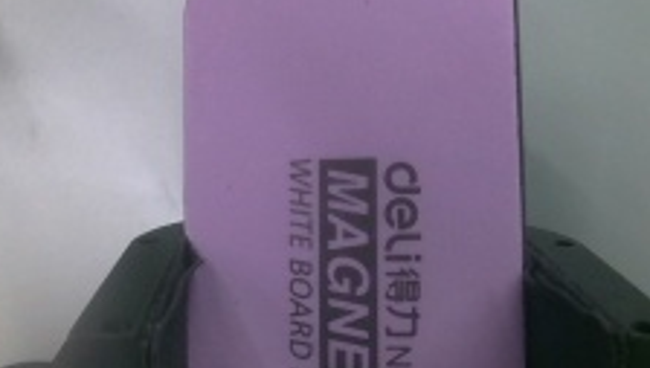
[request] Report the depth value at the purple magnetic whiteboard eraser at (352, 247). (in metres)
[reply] 0.08 metres
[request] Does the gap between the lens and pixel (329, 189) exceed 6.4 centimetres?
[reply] yes
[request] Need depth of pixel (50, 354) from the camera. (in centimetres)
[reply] 19 centimetres
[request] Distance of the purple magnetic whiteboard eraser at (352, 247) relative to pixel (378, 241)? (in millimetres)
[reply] 3 millimetres
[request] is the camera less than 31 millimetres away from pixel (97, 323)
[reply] no
